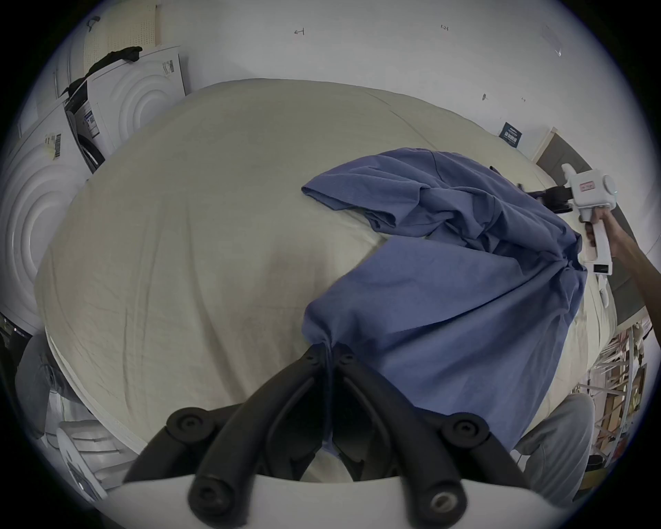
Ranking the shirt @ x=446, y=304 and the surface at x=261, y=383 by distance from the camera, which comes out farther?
shirt @ x=446, y=304

